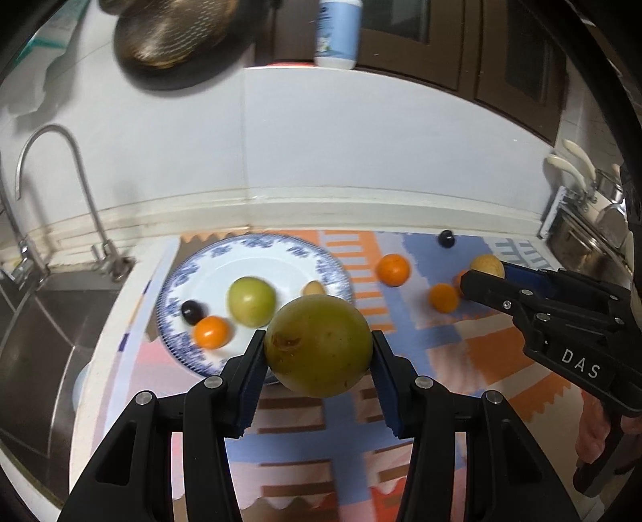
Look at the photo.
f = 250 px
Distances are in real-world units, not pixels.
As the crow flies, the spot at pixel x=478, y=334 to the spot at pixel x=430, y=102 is 13.0 in.
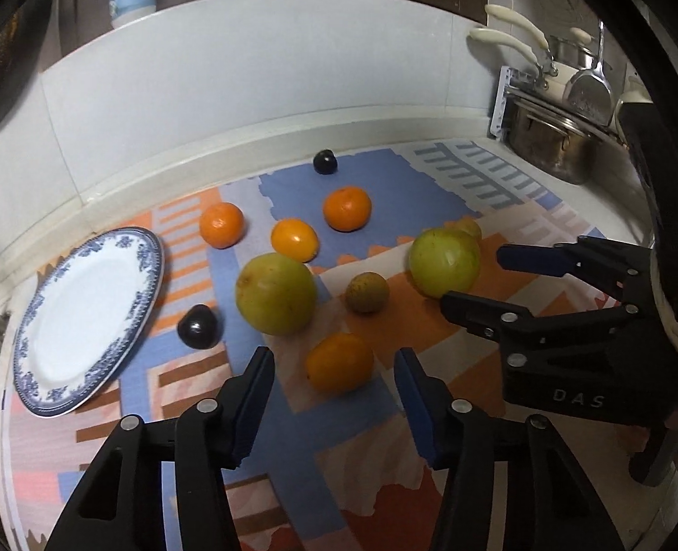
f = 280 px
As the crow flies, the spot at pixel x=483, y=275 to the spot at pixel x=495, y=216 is 4.0 in.
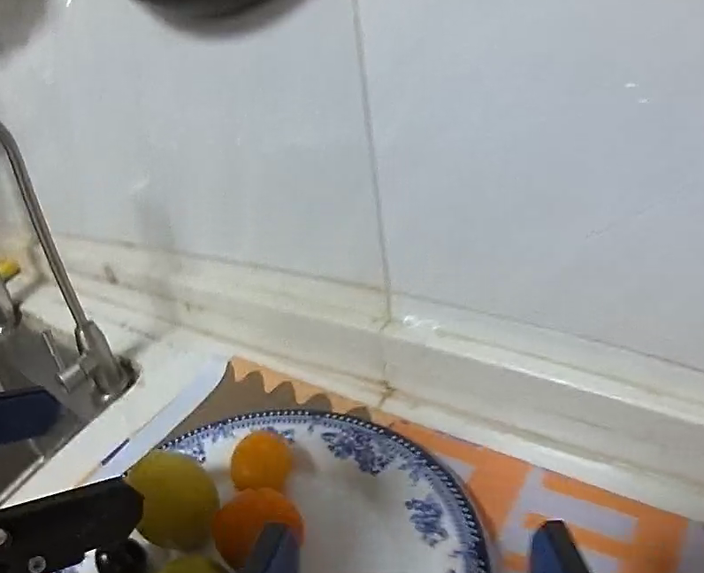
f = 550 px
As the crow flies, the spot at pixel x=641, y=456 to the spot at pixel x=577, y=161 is 6.0 in.
